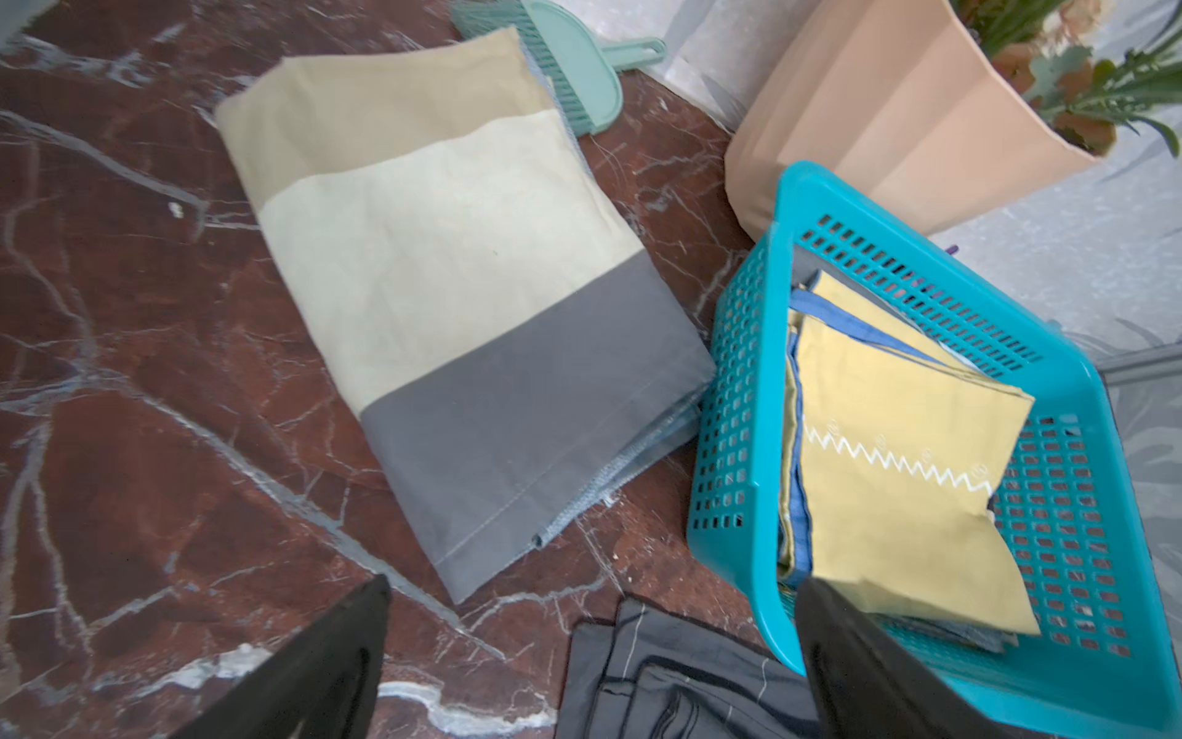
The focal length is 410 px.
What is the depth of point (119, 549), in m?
0.174
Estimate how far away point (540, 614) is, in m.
0.230
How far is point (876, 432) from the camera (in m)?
0.306
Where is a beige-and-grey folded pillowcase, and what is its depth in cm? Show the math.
Position in the image: (447, 287)
Edge pixels: (323, 360), (603, 192)
Size in the image = √((603 - 323)² + (360 - 192)²) = 327 px
True size ≈ 19.5 cm
Distance from the camera = focal length · true size / size in the image = 410 · 19.5 / 327 = 24.4 cm
